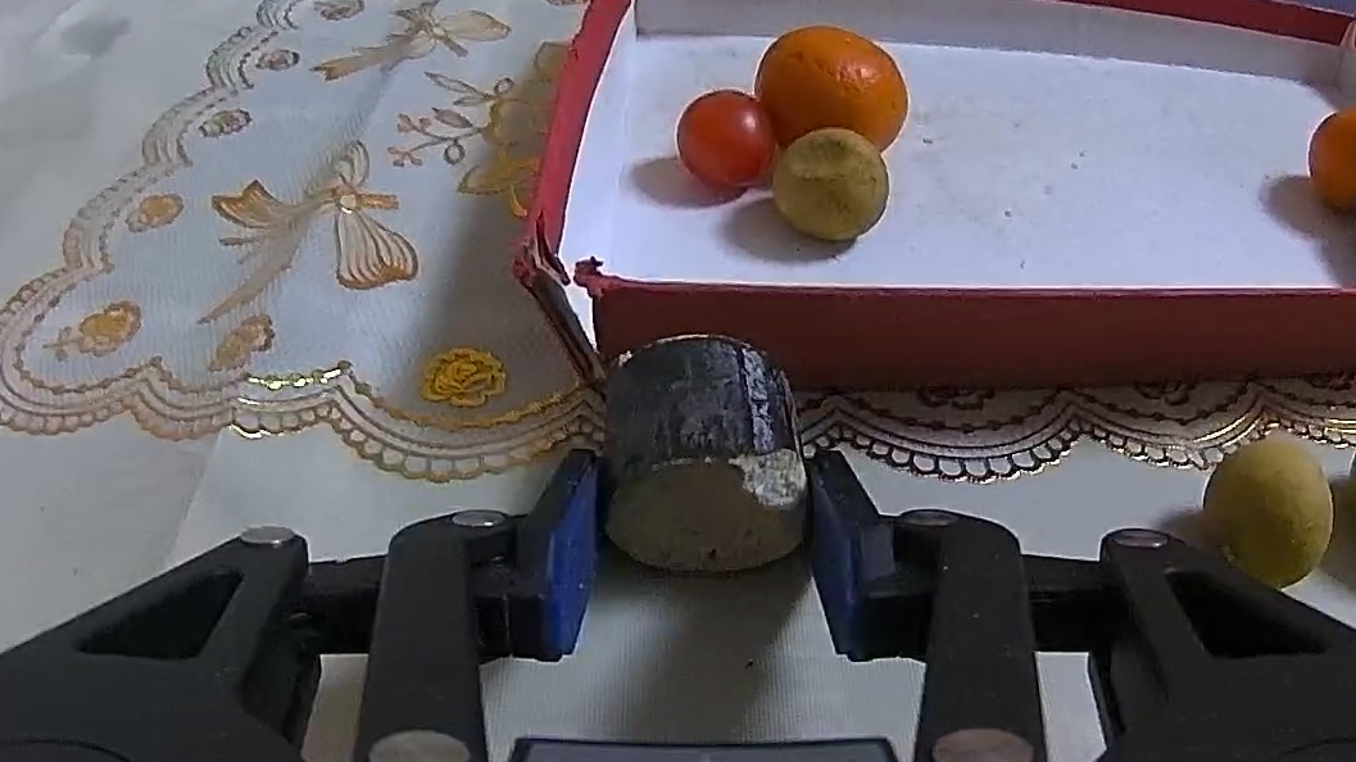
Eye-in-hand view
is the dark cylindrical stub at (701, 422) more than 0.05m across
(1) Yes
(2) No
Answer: 2
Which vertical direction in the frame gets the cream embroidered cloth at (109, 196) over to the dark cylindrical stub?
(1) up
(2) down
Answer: 2
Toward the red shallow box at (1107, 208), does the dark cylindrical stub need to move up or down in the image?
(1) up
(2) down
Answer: 1
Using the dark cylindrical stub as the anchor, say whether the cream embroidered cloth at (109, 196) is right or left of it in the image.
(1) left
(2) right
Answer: 1
